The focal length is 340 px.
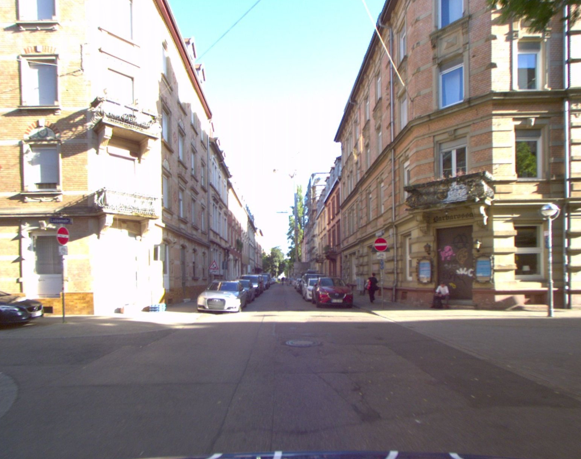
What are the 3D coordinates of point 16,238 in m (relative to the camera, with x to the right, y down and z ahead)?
(-10.82, 0.37, 13.21)

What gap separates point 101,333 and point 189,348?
3.94 metres

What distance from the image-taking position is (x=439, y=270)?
15213 mm

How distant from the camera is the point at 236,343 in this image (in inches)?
314

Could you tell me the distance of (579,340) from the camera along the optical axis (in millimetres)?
7480

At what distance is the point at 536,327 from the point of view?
359 inches

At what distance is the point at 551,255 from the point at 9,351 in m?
15.6

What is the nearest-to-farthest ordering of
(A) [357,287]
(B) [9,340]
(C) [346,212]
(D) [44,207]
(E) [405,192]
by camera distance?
(B) [9,340]
(D) [44,207]
(E) [405,192]
(A) [357,287]
(C) [346,212]

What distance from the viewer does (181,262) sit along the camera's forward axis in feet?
63.4

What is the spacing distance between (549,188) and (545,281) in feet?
11.8

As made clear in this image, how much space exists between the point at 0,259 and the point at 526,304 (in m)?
20.6

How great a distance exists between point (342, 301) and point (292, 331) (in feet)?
21.0

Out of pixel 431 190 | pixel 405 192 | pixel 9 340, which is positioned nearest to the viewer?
pixel 9 340

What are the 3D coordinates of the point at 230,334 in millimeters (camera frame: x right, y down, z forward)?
(-1742, 3019, 9431)

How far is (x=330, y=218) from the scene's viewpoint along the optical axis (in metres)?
44.0

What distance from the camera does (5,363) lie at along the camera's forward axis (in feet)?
20.3

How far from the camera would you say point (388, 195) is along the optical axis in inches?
769

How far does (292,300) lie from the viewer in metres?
21.7

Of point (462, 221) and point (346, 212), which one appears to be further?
point (346, 212)

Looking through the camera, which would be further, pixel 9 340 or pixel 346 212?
pixel 346 212

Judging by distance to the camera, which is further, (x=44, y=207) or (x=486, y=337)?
(x=44, y=207)

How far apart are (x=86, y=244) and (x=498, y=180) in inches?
641

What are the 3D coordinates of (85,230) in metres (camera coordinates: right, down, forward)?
(-8.07, 0.07, 13.28)
